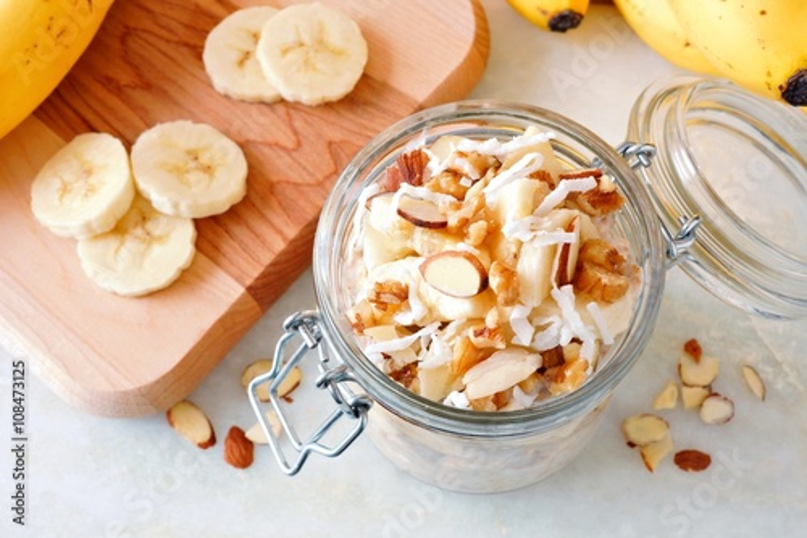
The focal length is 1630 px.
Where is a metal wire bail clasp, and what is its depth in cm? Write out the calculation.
Location: (325, 380)
Edges: (299, 312), (315, 451)
Size in the image = sqrt((315 - 299)^2 + (451 - 312)^2) = 140 px
Physical size: about 3.7 cm
Depth = focal length * physical size / size in the image = 1630 * 3.7 / 140 = 43.1 cm
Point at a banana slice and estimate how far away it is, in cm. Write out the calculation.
Location: (139, 251)
Edges: (84, 270), (196, 231)
Size in the image = sqrt((196 - 84)^2 + (270 - 231)^2) = 119 px
Physical size: about 3.5 cm
Depth = focal length * physical size / size in the image = 1630 * 3.5 / 119 = 47.9 cm
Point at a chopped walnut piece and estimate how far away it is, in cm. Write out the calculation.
Location: (601, 272)
Edges: (588, 239), (614, 299)
Size in the image = sqrt((614 - 588)^2 + (299 - 239)^2) = 65 px
Physical size: about 1.6 cm
Depth = focal length * physical size / size in the image = 1630 * 1.6 / 65 = 40.1 cm
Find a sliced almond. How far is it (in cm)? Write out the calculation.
Location: (499, 372)
Edges: (465, 388), (539, 356)
Size in the image = sqrt((539 - 465)^2 + (388 - 356)^2) = 81 px
Physical size: about 2.0 cm
Depth = focal length * physical size / size in the image = 1630 * 2.0 / 81 = 40.2 cm
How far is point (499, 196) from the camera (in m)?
0.401
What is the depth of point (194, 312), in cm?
48.7
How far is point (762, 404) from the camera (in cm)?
49.3
